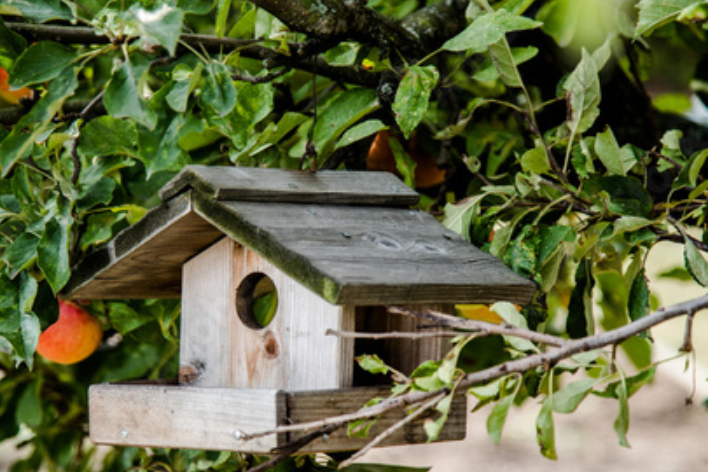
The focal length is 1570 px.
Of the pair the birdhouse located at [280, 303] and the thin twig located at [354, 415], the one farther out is the birdhouse.
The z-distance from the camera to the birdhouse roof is 1.2 metres.
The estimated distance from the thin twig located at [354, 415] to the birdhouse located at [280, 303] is 0.2 metres.
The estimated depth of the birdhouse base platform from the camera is 1.2 metres.
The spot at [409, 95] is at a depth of 1.2 metres.
